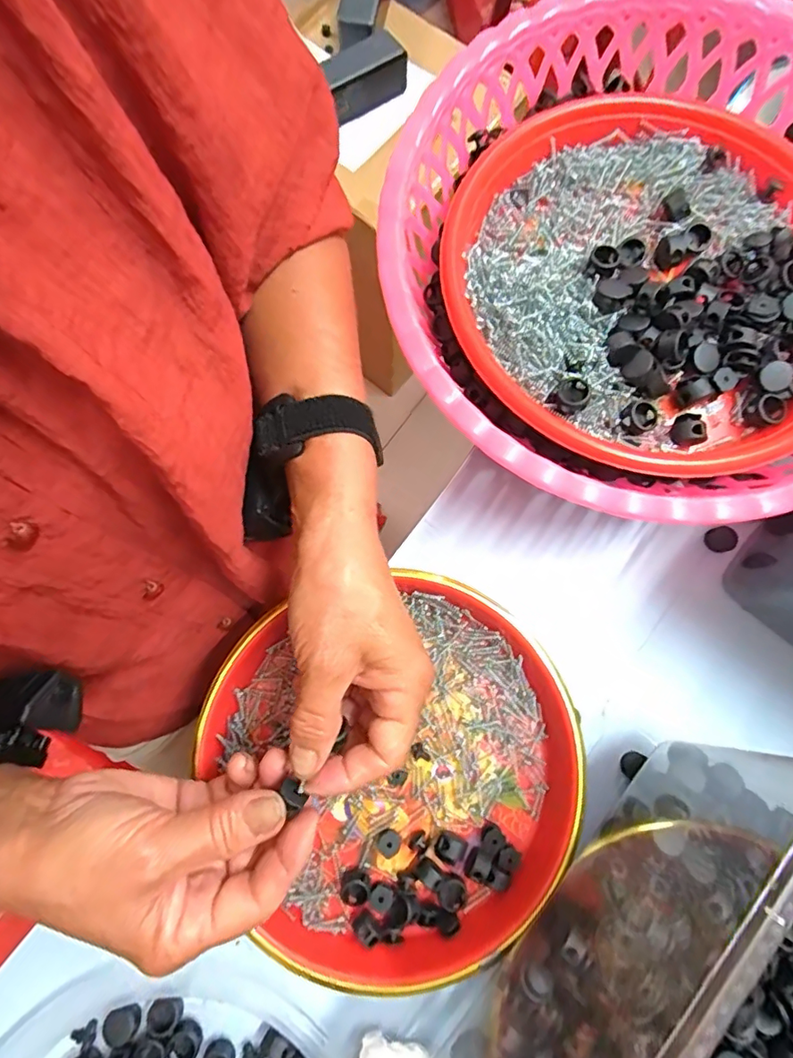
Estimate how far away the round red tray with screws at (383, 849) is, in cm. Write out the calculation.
Edge pixels: (396, 569), (396, 994)
Actual size ≈ 25.3 cm
Size in pixels = 994 - 569 = 425 px
Focal length ≈ 510 px
Depth = focal length · actual size / size in pixels = 510 · 25.3 / 425 = 30.4 cm
